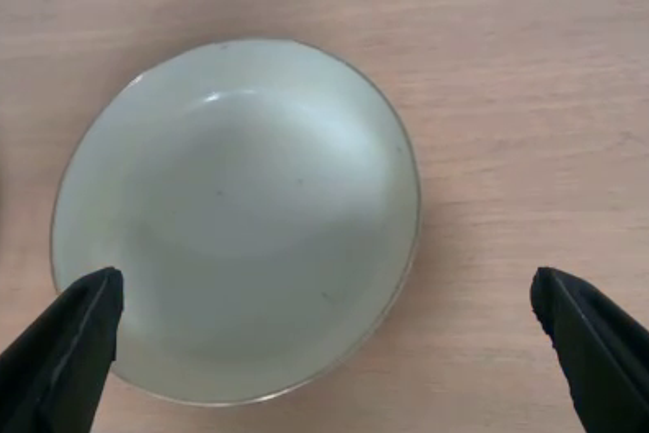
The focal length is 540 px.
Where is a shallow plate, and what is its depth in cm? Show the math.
Position in the image: (240, 195)
Opposite edges: (140, 75), (338, 361)
Size in the image = √((338 − 140)² + (361 − 75)²) = 348 px
Physical size ≈ 15.2 cm
Depth = focal length × physical size / size in the image = 540 × 15.2 / 348 = 23.6 cm
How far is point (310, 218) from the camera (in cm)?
23.7
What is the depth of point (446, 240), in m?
0.221
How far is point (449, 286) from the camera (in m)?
0.215
